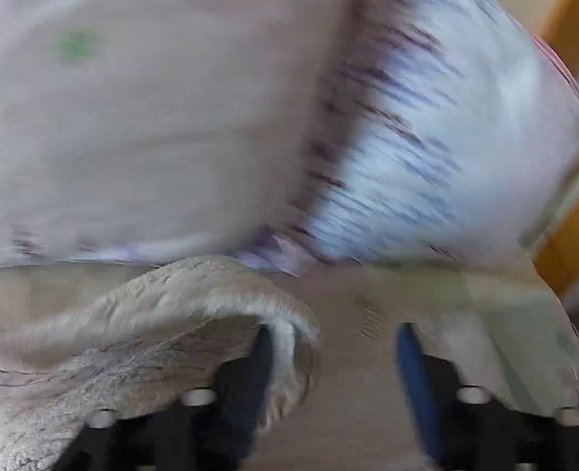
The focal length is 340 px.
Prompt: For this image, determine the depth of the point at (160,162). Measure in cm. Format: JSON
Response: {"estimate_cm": 22.4}

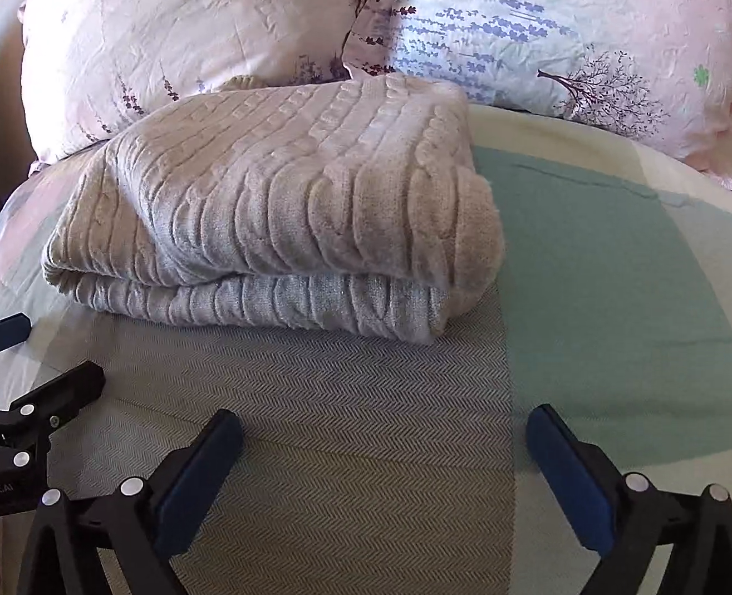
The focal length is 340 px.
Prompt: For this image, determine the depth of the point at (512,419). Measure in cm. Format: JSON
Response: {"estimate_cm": 10.8}

